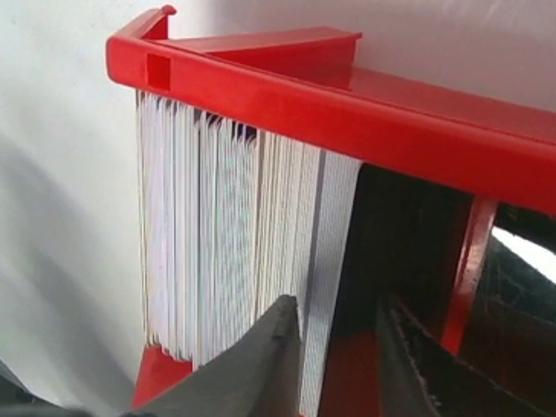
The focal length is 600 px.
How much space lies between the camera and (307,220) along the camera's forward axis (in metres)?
0.136

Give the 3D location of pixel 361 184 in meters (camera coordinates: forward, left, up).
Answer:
(0.126, -0.018, 0.005)

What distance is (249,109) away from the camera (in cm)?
12.1

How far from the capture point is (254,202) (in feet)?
0.473

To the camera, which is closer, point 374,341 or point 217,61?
point 217,61

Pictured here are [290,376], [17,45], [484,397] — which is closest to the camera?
[484,397]

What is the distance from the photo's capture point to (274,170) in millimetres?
137

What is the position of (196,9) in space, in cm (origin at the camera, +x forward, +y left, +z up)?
(21.8, 2.8, 7.0)

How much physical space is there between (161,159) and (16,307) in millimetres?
264

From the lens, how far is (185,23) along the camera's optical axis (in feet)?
0.732

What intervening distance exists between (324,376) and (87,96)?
0.180 m

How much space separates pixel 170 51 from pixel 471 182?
71 mm

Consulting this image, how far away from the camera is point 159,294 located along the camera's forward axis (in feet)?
0.587

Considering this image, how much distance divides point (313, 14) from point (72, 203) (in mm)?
170

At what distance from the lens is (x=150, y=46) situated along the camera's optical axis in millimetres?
133

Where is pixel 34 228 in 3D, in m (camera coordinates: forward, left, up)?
(0.333, 0.129, -0.011)

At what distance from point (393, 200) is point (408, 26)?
2.40 inches

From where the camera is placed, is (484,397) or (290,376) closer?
(484,397)

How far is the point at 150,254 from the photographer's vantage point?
0.572 feet

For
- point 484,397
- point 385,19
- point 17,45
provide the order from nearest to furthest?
point 484,397 < point 385,19 < point 17,45

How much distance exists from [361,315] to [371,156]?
5.5 centimetres

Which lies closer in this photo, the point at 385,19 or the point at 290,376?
the point at 290,376

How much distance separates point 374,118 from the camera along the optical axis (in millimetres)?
103
